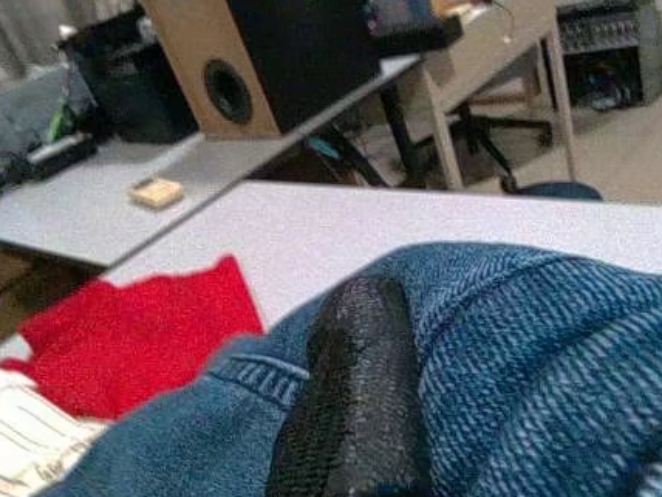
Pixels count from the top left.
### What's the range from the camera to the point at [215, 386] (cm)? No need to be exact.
Estimated at 13 centimetres.

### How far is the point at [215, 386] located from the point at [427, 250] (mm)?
About 52 millimetres apart.

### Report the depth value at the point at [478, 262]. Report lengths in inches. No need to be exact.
3 inches.

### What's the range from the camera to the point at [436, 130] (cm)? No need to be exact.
I'd estimate 116 centimetres.

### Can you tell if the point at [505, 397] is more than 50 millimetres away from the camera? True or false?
true

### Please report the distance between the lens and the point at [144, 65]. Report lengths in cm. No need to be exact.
The camera is 106 centimetres from the point at [144, 65].

